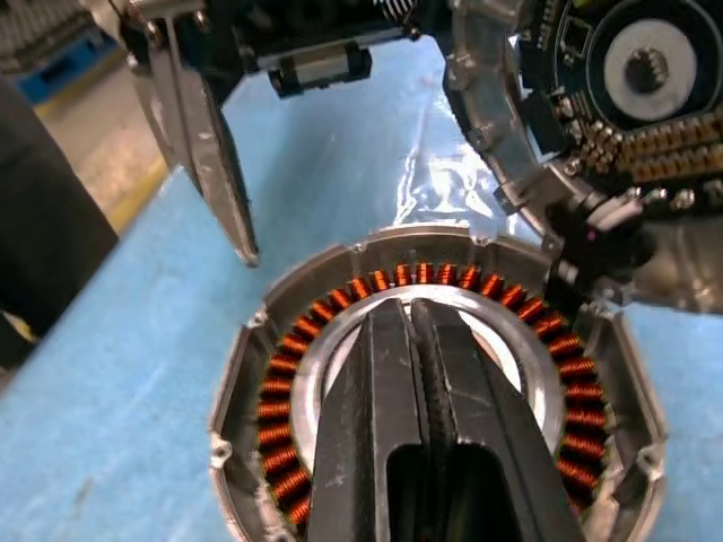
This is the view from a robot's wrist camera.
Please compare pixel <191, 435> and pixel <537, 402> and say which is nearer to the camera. Pixel <537, 402>
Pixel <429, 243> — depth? 12.6 centimeters
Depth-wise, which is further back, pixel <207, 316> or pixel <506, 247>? Pixel <207, 316>
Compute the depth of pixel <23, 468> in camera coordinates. 13.3 centimeters
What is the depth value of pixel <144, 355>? 15.4 centimeters
